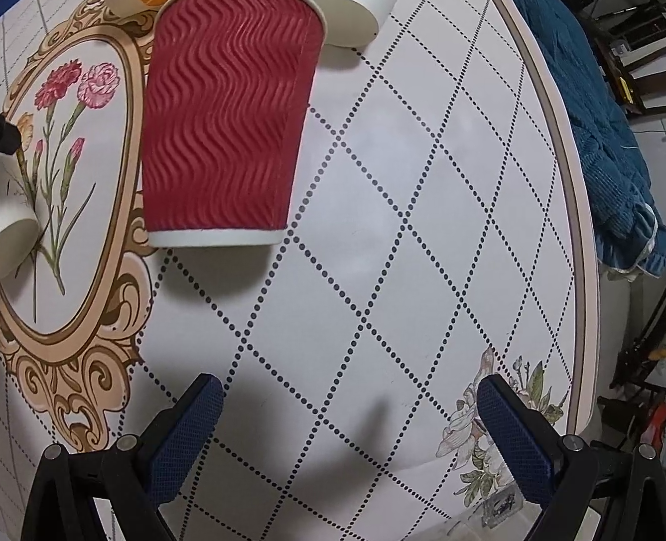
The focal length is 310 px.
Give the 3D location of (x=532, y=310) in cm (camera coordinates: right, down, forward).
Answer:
(15.8, 3.0, 20.6)

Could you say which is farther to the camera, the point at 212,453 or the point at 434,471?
the point at 434,471

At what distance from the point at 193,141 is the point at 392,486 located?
23.9 centimetres

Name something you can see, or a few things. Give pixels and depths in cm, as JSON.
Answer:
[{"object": "red ribbed cup", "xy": [232, 119], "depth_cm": 9.7}]

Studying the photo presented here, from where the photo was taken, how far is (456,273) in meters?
0.19

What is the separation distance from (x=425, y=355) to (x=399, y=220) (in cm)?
8.7

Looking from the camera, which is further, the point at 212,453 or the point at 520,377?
the point at 520,377

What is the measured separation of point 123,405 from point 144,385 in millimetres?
24

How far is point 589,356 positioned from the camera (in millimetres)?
227

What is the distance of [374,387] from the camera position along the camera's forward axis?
17.8cm

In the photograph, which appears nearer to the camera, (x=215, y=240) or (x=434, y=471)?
(x=215, y=240)

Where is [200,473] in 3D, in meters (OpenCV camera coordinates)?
(-0.089, 0.130, 0.154)

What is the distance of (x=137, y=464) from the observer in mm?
57

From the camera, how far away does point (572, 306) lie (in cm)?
21.9

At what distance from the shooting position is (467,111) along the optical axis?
196mm

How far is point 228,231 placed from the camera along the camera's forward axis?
0.10 metres

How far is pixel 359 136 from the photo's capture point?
178 mm

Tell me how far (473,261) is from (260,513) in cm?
23.2
